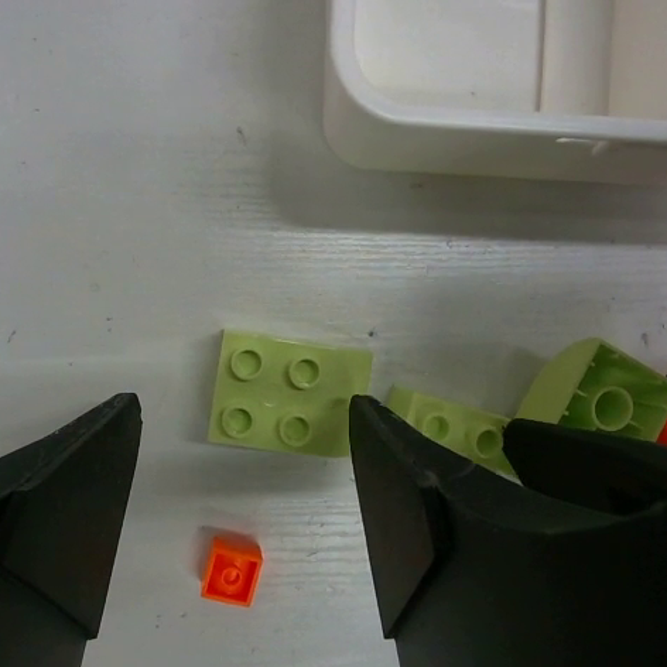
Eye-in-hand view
**If each half of the frame held a separate inventory, which half's inventory, left or right, would be missing the tiny orange brick located at (231, 567)?**
Right.

**After a horizontal flip (left swapped with right), which half of the image would the tiny orange brick located at (231, 567) be in, right or left?**
Right.

